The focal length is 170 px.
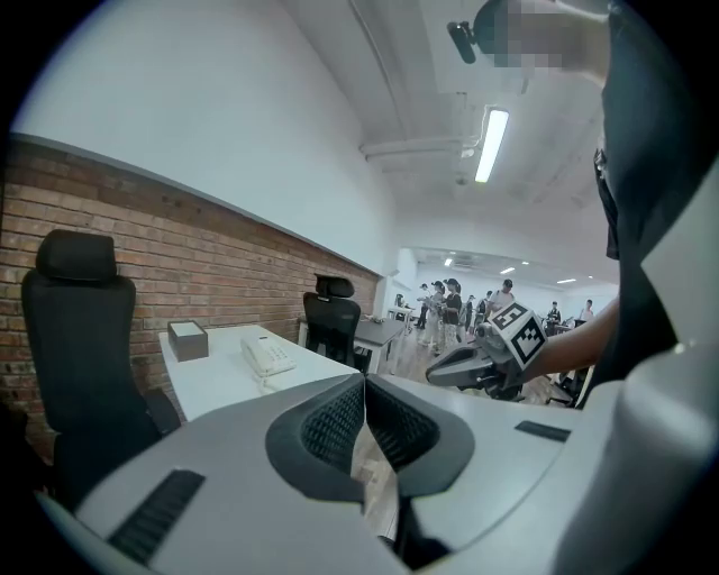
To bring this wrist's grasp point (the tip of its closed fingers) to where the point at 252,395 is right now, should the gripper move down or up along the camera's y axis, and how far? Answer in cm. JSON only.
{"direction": "down", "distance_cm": 26.9}

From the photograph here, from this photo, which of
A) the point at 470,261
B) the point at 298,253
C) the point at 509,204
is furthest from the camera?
the point at 470,261

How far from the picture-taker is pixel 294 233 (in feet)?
3.856

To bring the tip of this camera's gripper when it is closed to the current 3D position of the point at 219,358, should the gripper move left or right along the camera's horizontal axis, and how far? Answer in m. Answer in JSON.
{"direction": "left", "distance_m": 0.575}

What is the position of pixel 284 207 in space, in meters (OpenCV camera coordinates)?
(-0.522, -0.548, 1.032)

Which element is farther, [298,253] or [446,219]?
[446,219]

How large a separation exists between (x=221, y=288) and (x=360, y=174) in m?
1.932

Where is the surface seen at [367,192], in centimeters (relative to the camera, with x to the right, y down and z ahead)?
(8.5, -130.5, 214.4)

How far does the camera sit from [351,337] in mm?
1222

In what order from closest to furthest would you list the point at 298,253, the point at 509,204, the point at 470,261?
1. the point at 298,253
2. the point at 509,204
3. the point at 470,261

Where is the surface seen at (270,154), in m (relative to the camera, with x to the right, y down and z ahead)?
(-0.569, -0.831, 0.818)

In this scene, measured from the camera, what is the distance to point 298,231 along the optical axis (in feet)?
3.895

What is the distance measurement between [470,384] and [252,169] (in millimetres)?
1266

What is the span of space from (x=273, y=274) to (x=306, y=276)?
1.207 feet

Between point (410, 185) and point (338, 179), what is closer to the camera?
point (338, 179)

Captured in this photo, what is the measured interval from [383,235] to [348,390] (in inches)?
120.53

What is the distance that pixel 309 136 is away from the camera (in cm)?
105.1

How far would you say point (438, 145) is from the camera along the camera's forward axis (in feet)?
5.125

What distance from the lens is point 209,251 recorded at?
74.5 cm

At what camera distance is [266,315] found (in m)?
1.171

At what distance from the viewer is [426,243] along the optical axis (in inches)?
121.05

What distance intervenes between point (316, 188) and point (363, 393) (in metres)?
1.519

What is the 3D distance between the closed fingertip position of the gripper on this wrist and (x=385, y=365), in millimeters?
2539

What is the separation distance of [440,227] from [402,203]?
91.9 centimetres

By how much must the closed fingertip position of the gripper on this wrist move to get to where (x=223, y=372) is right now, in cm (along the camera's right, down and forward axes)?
(-49.3, 24.4, 34.9)

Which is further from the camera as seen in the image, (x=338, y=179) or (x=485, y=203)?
(x=485, y=203)

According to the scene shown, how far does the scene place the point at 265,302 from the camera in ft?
3.788
